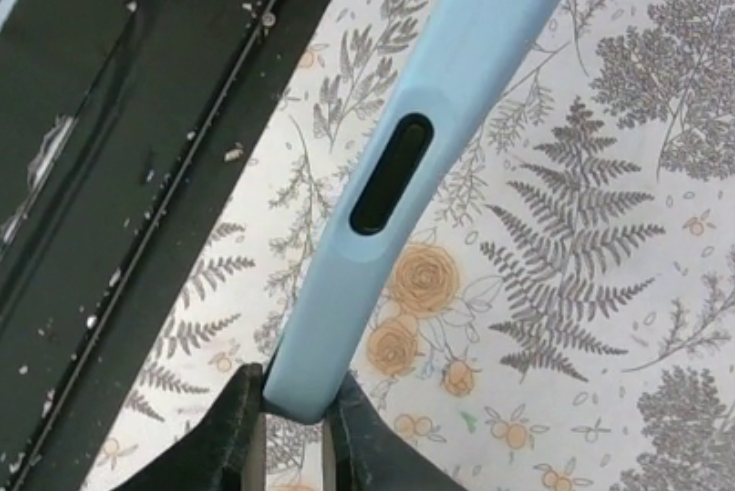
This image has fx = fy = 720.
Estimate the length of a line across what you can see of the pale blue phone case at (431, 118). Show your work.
Real span ≈ 1.2 cm
Opposite edges: (391, 96), (469, 139)
Apparent span = √((469 - 391)² + (139 - 96)²) = 89 px
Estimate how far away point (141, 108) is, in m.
0.390
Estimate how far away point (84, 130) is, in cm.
38.7
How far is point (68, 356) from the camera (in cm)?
37.7
